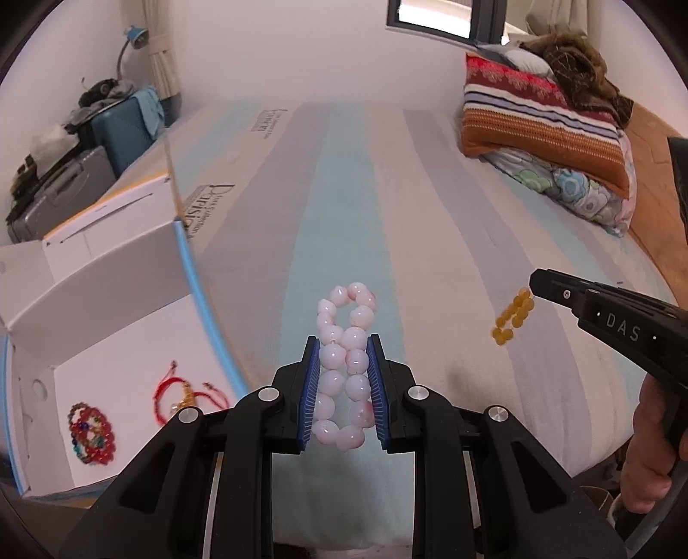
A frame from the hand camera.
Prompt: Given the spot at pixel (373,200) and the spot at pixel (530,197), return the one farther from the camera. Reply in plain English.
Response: Comparing the spot at pixel (373,200) with the spot at pixel (530,197), the object at greater depth is the spot at pixel (530,197).

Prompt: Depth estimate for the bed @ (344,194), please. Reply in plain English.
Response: In camera coordinates, the bed @ (344,194) has a depth of 52cm.

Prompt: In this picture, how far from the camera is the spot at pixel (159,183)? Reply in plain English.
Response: The distance between the lens and the spot at pixel (159,183) is 39cm.

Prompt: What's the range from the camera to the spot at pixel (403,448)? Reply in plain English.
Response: The distance between the lens and the spot at pixel (403,448) is 6cm.

